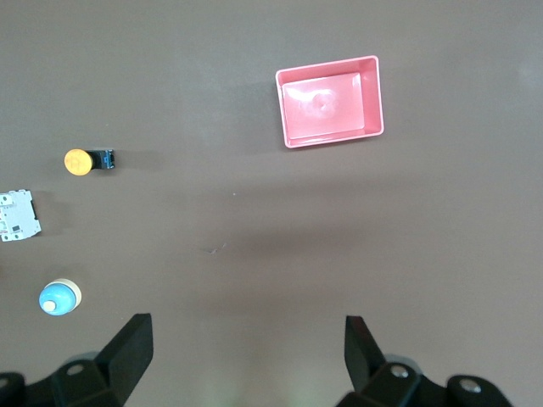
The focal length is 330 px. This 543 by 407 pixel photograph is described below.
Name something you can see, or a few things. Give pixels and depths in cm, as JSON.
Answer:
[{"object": "pink bin", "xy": [330, 101], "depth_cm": 52.9}]

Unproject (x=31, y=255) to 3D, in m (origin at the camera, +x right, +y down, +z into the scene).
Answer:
(-0.438, 0.092, 0.588)

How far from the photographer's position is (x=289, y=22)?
1.656 ft

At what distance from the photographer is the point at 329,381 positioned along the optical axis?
0.645 metres

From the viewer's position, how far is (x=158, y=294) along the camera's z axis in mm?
605

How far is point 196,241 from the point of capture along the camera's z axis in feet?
1.910

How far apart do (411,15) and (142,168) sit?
49.4 centimetres

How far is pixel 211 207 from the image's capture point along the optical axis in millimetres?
569

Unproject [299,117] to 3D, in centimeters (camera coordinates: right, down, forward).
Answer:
(4.3, -14.2, 53.4)

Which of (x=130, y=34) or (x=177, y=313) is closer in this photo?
(x=130, y=34)

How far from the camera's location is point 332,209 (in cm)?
57.0

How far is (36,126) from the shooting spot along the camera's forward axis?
0.538 metres

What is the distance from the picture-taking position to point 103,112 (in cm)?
53.4

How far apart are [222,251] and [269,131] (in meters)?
0.225

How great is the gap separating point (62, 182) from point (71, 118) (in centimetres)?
11.1

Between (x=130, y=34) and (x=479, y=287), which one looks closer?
(x=130, y=34)

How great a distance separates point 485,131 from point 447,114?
7.2 cm

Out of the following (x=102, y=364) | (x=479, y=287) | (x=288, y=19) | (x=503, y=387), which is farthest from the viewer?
(x=503, y=387)
